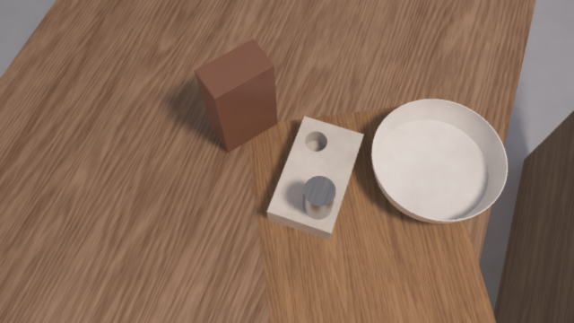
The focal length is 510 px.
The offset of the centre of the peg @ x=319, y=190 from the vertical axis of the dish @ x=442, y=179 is 14 centimetres.
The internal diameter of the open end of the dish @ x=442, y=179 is 14 centimetres.
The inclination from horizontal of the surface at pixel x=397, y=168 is 0°.
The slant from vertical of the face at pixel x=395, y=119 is 15°.
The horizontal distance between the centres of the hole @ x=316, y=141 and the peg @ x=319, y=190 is 8 centimetres.
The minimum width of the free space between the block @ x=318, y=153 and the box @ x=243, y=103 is 3 centimetres.
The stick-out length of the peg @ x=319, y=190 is 4 centimetres.
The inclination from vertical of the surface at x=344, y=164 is 90°.
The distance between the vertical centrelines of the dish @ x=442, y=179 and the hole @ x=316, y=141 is 13 centimetres.
